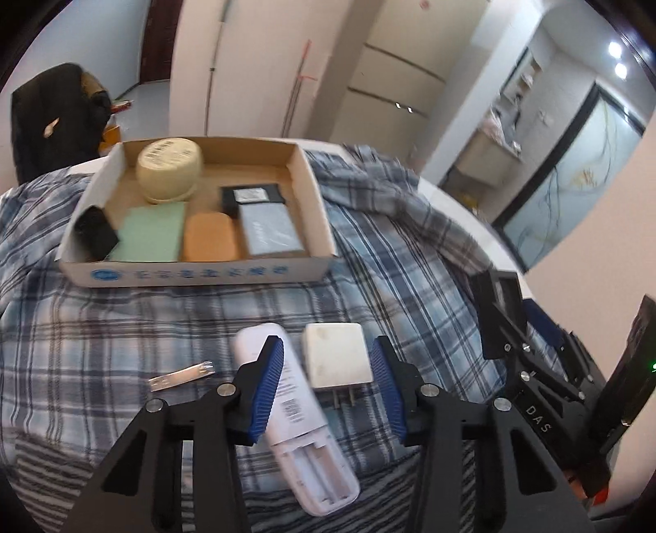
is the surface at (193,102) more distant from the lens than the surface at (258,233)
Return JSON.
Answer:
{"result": true}
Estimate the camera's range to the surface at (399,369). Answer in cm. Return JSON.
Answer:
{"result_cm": 9}
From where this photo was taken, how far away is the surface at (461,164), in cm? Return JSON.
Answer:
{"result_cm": 160}
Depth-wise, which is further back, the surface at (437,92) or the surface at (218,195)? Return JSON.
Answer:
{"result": "surface at (437,92)"}
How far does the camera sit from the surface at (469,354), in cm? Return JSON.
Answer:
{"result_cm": 24}
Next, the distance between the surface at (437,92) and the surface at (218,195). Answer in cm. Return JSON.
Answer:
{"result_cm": 137}
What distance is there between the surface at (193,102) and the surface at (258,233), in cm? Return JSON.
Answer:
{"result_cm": 154}
